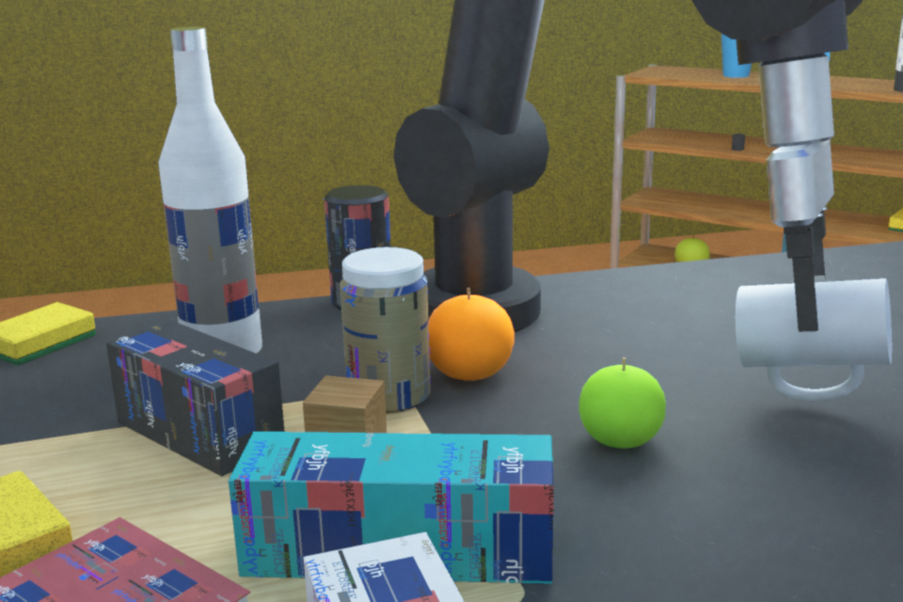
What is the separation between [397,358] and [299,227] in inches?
100.58

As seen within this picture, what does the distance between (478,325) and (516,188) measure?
0.193 m

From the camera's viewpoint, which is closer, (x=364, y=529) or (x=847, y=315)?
(x=364, y=529)

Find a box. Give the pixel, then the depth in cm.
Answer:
(195, 393), 76.7 cm

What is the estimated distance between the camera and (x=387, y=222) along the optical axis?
1.071 m

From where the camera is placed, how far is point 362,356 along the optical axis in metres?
0.848

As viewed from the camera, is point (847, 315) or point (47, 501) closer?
point (47, 501)

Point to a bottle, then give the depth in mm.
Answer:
[207,207], 919 mm

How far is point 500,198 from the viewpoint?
39.47 inches

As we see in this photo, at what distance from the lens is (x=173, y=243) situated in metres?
0.941

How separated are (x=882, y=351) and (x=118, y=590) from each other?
56.5 cm

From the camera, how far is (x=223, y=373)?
0.775 meters

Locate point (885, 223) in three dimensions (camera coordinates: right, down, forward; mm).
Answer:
(925, -165, 2215)

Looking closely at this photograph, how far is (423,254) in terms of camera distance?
347.1cm

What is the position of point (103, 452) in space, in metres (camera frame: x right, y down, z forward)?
(-0.273, 0.119, 0.816)

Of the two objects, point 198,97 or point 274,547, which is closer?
point 274,547

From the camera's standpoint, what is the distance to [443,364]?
90.1 centimetres

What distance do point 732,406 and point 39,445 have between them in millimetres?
565

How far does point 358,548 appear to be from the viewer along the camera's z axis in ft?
1.786
